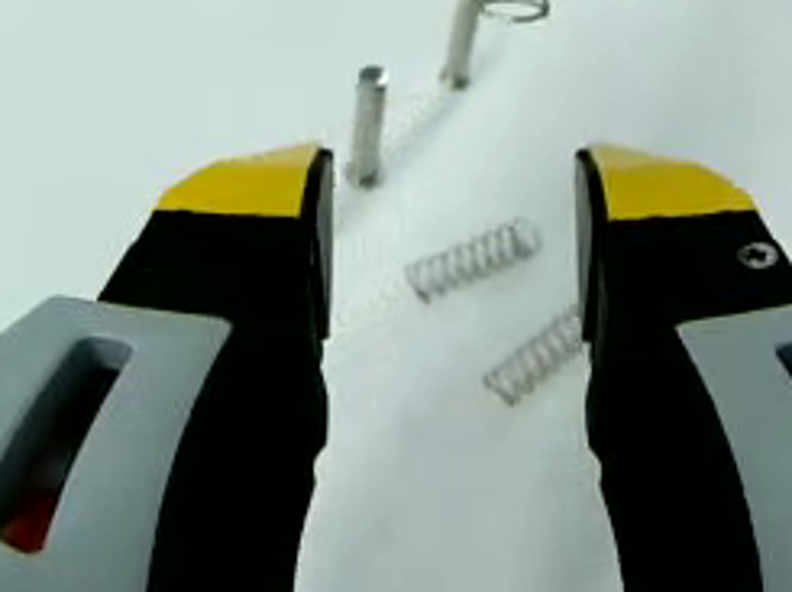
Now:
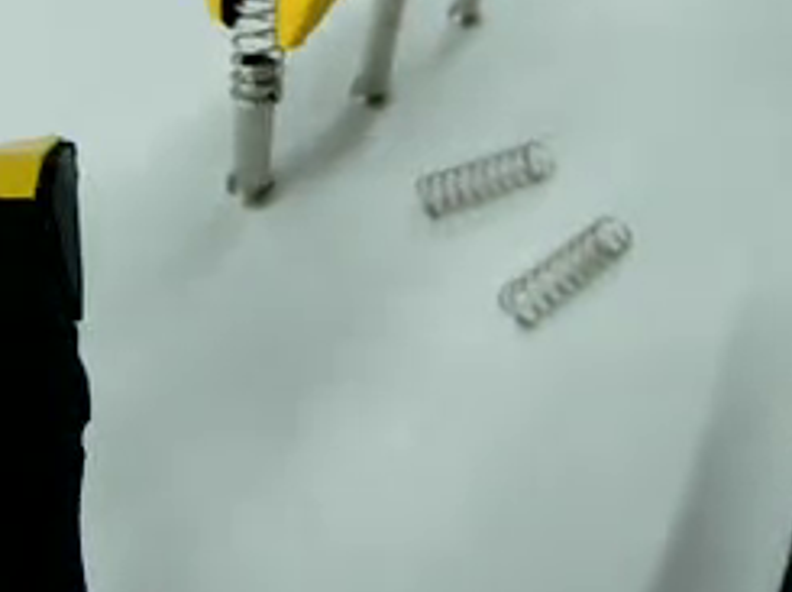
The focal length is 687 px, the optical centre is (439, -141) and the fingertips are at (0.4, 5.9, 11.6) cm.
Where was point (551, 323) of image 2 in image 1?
[532, 399]
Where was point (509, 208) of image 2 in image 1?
[496, 286]
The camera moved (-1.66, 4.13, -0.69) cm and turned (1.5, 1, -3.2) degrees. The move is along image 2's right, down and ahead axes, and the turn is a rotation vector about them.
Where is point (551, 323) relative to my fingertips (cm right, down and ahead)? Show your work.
In image 1: (532, 399)
Lens distortion: too large to triangulate
Depth ~ 17.8 cm
Right of the camera ~ 3.5 cm
Down from the camera ~ 14.6 cm
Offset = (right, down, depth) - fingertips = (3.5, 14.6, 17.8) - (0.4, 5.9, 11.6) = (3.1, 8.7, 6.2) cm
Between the fingers? no
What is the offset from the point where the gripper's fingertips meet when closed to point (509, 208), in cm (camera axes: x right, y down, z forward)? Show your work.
In image 1: (496, 286)
Lens distortion: too large to triangulate
Depth ~ 22.5 cm
Right of the camera ~ 2.5 cm
Down from the camera ~ 12.6 cm
Offset = (right, down, depth) - fingertips = (2.5, 12.6, 22.5) - (0.4, 5.9, 11.6) = (2.1, 6.7, 10.9) cm
Between the fingers? no
